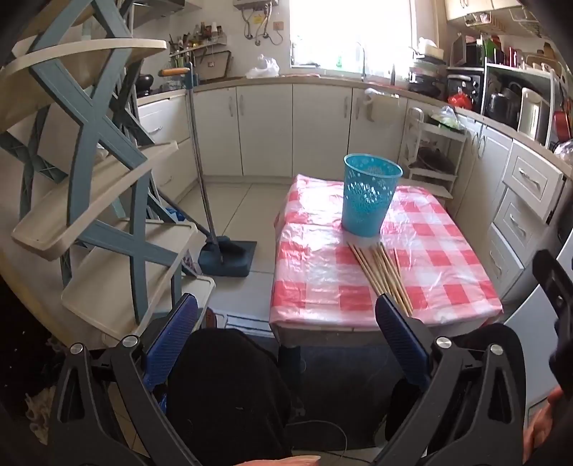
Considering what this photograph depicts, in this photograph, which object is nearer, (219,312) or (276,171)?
(219,312)

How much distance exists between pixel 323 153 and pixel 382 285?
1.23 m

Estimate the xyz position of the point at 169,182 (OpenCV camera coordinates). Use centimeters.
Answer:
(-75.2, -32.7, 126.9)

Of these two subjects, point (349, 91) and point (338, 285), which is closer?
point (338, 285)

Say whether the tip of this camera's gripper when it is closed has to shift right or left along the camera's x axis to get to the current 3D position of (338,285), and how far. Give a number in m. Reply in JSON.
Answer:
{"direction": "right", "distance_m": 0.096}

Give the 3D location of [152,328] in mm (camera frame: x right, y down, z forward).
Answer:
(-57, 41, 76)

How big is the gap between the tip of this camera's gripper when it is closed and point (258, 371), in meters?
0.17

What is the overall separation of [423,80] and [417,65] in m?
0.17

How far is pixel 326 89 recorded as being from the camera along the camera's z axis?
1.14 meters

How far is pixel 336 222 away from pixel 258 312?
0.49m

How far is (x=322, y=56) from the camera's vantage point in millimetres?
1431

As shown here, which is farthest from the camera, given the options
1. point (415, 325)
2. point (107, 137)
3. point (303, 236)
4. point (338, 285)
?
point (303, 236)

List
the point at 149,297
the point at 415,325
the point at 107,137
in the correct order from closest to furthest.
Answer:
the point at 415,325 → the point at 107,137 → the point at 149,297

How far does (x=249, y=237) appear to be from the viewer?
1.16 m

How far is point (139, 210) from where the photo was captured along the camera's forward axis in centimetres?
23.5

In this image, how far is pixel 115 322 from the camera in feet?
0.73

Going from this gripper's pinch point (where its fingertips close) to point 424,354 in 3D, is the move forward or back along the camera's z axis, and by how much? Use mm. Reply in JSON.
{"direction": "back", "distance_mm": 71}

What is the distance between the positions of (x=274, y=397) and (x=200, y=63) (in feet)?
6.99

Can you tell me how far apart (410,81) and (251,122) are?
137.6 cm

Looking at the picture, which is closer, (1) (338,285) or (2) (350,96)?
(1) (338,285)

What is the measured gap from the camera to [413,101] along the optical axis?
1.06 m

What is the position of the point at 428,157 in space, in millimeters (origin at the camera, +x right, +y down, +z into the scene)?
(923, -484, 1148)

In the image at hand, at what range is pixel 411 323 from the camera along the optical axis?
7.8cm

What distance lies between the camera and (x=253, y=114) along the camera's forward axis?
130.6 centimetres

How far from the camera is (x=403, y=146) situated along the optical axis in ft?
4.12

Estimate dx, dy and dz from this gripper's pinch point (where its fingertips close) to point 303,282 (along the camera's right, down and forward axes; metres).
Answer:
(0.033, 0.052, 0.253)

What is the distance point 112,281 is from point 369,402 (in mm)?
768
